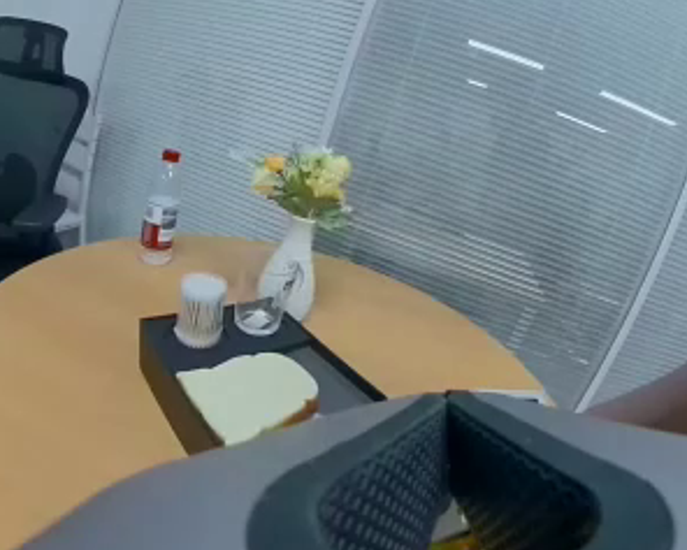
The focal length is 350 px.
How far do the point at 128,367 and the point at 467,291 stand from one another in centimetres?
87.6

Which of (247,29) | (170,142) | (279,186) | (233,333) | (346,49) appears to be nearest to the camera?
(233,333)

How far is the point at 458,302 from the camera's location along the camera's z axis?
3.453 ft

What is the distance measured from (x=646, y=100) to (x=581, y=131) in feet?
0.752

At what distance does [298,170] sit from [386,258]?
1.841 feet

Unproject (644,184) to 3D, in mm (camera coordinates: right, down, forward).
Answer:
(856, -238, 746)

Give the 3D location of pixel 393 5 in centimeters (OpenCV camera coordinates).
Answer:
(10.9, -78.2, 83.6)

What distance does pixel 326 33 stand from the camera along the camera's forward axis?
0.921 m

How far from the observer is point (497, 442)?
8.0 centimetres

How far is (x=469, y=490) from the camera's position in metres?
0.095

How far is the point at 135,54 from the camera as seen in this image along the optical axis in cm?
118.6

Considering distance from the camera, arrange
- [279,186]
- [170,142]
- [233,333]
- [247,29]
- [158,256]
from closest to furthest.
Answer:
[233,333] < [279,186] < [158,256] < [247,29] < [170,142]

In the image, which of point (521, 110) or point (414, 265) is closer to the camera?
point (521, 110)

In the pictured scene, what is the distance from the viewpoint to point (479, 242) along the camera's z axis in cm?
97.1

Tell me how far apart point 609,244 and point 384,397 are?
2.822 feet

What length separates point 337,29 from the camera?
2.968 feet

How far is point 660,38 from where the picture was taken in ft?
1.921

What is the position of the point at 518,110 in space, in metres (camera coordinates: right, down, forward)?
(0.474, -0.455, 0.813)

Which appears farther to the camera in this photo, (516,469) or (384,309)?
(384,309)

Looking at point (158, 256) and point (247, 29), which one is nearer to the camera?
point (158, 256)

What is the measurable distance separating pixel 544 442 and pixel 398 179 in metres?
0.986

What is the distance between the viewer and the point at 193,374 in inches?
15.12

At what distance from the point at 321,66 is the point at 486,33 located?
1.648ft
